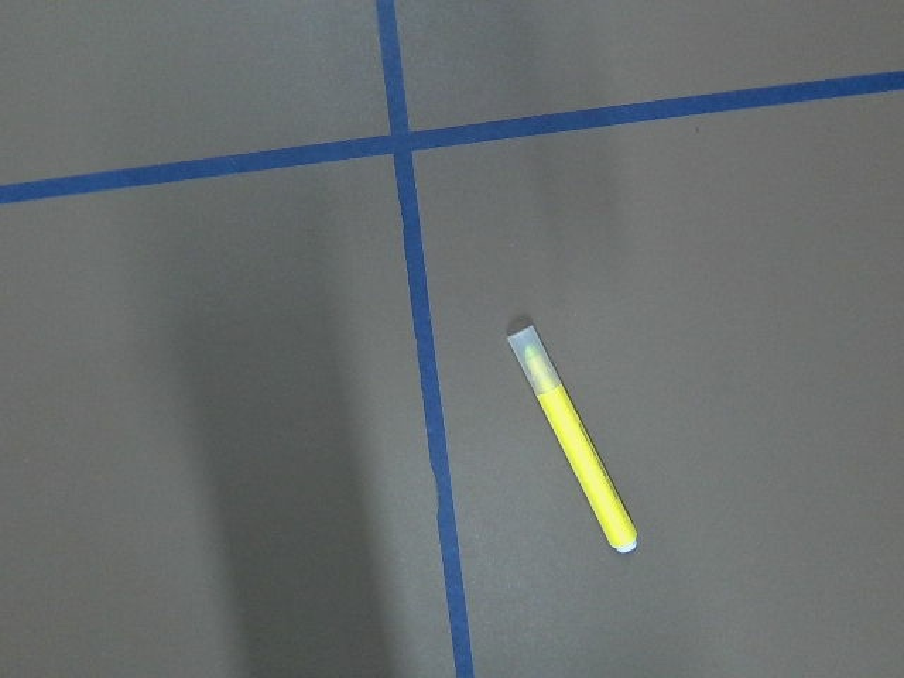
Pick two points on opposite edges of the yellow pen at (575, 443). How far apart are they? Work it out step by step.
True span ≈ 13.7 cm
Edges: (519, 330), (629, 550)
Span in the image = √((629 - 519)² + (550 - 330)²) = 246 px
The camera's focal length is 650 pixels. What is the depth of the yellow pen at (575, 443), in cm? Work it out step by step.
Distance from the camera = focal length · true span / span in the image = 650 · 13.7 / 246 = 36.2 cm
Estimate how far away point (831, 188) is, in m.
0.355
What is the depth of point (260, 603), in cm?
37.3
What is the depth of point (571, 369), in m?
0.363
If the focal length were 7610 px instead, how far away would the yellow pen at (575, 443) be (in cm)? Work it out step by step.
Distance from the camera = focal length · true span / span in the image = 7610 · 13.7 / 246 = 423.8 cm
